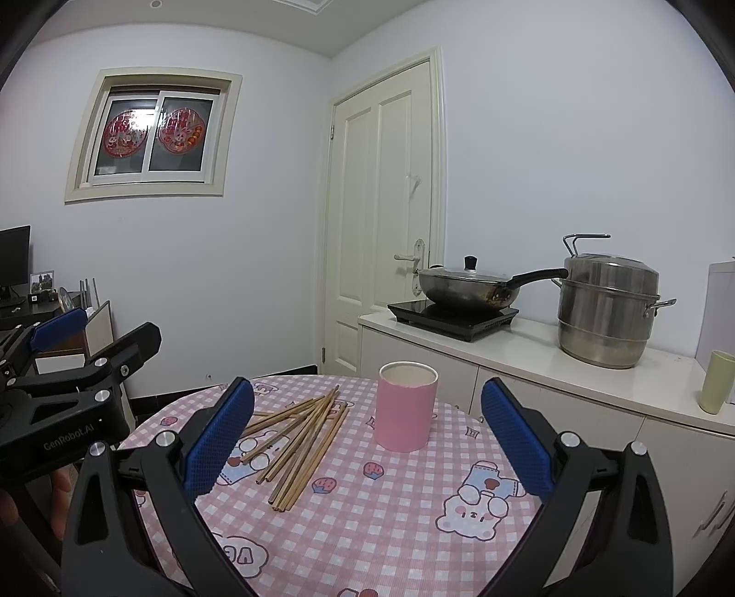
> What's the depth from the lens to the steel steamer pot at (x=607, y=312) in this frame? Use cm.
43.5 cm
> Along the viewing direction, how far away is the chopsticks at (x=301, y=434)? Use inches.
14.4 in
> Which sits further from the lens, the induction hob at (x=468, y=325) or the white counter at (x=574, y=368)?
The induction hob
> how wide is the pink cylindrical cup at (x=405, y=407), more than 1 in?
Yes
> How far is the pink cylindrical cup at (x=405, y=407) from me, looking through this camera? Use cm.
33.6 cm
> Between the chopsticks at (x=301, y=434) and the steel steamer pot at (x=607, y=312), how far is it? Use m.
0.623 m
